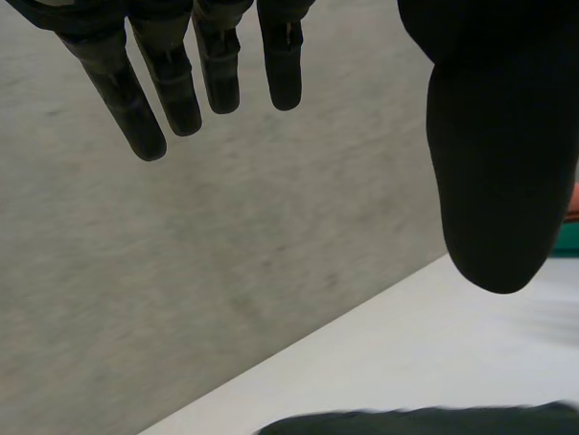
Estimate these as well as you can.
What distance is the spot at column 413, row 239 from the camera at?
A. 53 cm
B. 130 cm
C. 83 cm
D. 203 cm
C.
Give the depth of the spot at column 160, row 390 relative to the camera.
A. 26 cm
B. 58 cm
B.
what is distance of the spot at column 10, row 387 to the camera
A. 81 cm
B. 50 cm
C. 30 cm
B.
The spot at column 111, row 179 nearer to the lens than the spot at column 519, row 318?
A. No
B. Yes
A.
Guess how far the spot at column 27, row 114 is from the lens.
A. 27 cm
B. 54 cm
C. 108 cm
B.
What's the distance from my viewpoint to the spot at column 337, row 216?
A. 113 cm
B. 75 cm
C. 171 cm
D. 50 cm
B.
